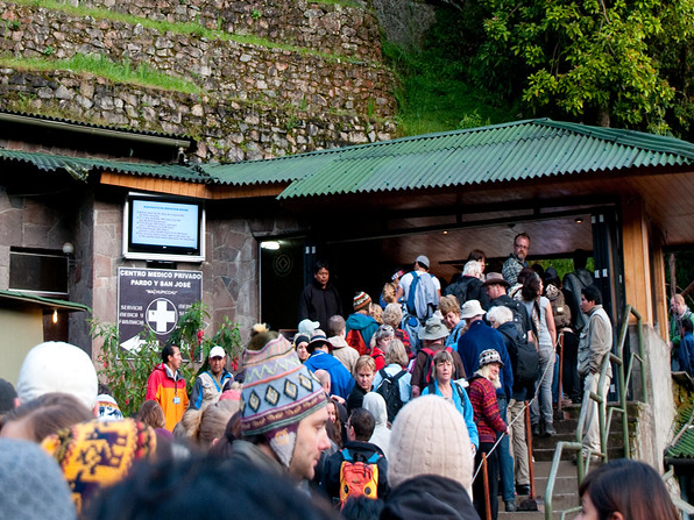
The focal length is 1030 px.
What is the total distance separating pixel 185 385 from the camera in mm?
11964

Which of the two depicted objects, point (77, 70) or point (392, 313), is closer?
point (392, 313)

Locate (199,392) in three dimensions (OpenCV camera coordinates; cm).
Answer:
(-149, 135, 1043)

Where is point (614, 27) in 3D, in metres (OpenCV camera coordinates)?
(5.75, -5.02, 22.58)

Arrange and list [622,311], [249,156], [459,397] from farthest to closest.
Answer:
[249,156] → [622,311] → [459,397]

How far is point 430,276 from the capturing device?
503 inches

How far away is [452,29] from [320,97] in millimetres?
7728

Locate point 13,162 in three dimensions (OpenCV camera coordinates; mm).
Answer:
(-4972, -1459, 15196)

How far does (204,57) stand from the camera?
22.9 m

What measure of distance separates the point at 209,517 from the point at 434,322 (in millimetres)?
8578

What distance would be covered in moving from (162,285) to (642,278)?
6719 mm

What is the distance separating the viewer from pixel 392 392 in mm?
9225

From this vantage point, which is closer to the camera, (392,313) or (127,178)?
(392,313)

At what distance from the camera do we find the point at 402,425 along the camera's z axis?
12.9 feet

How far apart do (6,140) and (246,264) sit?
14.6 feet

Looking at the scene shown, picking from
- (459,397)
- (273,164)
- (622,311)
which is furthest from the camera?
(273,164)

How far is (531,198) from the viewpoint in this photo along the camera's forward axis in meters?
14.5

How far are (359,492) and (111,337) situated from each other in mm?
8559

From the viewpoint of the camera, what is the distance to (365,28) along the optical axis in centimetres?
2625

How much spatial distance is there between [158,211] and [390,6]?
1563cm

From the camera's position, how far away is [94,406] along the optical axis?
3954 mm

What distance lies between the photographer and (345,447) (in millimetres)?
6475

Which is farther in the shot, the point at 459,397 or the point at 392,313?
the point at 392,313
